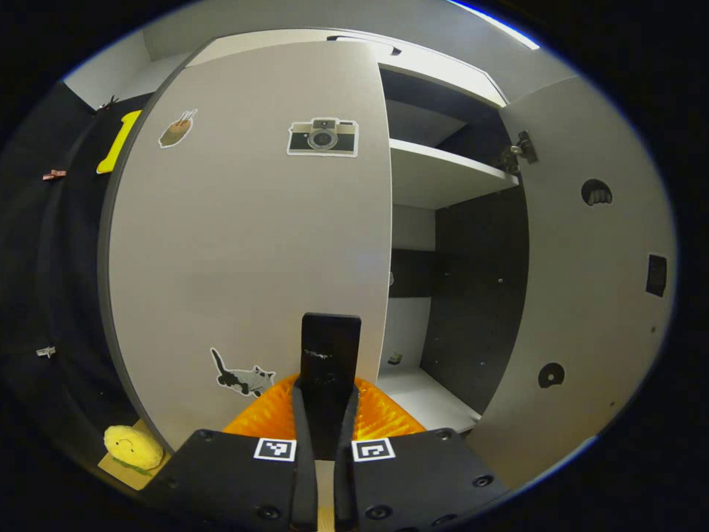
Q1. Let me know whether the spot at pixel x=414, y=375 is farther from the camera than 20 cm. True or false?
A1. true

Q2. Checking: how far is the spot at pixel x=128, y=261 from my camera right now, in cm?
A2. 13.4 cm

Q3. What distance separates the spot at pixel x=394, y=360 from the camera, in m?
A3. 0.519 m

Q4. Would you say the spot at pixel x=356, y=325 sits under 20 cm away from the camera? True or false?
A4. true

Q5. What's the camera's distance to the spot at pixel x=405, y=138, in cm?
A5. 45.3 cm

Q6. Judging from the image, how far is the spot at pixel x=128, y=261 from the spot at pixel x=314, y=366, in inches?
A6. 7.3 in

